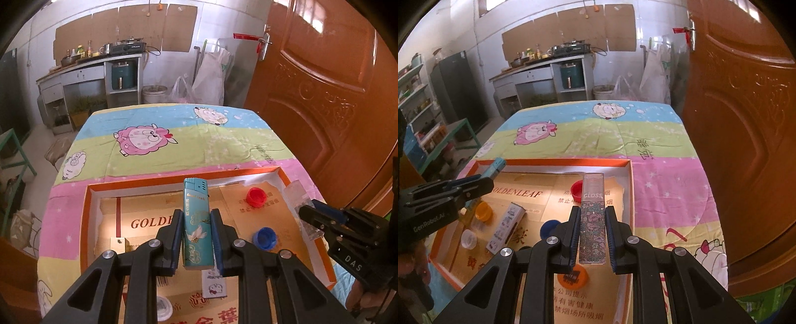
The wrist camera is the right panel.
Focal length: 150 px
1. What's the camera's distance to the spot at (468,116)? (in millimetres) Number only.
1743
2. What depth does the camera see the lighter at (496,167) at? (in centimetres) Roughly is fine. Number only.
16
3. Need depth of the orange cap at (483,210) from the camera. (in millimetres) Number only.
185
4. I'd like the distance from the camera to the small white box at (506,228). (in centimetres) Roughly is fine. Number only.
16
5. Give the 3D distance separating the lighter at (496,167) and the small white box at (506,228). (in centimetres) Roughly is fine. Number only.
8
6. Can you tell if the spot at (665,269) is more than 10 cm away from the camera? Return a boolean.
False
